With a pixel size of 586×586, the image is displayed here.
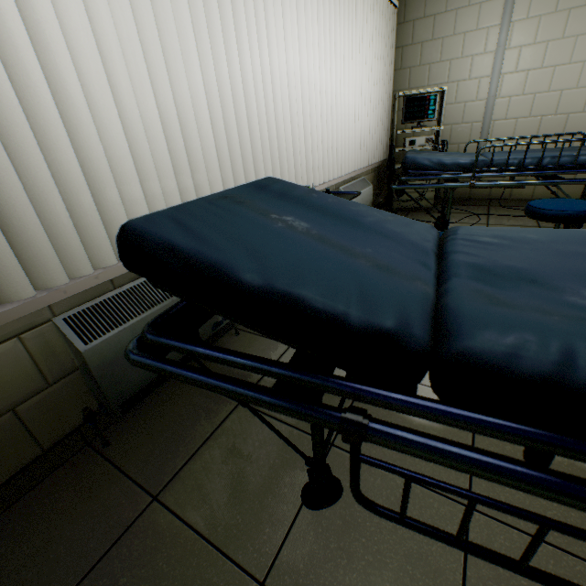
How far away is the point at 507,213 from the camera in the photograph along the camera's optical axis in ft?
12.7

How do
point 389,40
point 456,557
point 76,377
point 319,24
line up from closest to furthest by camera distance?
point 456,557
point 76,377
point 319,24
point 389,40

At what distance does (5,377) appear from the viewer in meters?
1.06

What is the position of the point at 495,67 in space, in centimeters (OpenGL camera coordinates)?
(250, 278, -361)

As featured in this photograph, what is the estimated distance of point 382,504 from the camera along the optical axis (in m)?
1.02

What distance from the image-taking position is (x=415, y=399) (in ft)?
1.70

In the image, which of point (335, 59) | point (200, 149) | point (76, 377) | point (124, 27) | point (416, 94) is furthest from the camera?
point (416, 94)

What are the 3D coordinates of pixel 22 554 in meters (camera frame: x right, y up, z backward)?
(-0.91, -0.88, -0.98)

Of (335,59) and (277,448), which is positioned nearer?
(277,448)

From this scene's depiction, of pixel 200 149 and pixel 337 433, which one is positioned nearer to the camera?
pixel 337 433

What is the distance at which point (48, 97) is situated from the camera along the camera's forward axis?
0.94 m

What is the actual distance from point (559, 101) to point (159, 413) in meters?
5.22

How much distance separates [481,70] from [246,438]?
16.3 ft

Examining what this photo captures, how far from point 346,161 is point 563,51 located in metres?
2.87

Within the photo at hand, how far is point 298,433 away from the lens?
1.29 m

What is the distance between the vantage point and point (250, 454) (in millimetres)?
1223

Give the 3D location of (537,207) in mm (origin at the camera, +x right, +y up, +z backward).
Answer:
(1697, 595, -2037)

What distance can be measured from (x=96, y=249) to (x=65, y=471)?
3.09ft

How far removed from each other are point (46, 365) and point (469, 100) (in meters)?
5.17

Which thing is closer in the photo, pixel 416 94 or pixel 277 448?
pixel 277 448

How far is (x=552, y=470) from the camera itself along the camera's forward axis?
465 millimetres

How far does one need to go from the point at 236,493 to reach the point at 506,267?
1.15m

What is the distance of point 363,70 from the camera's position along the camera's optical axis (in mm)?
3010
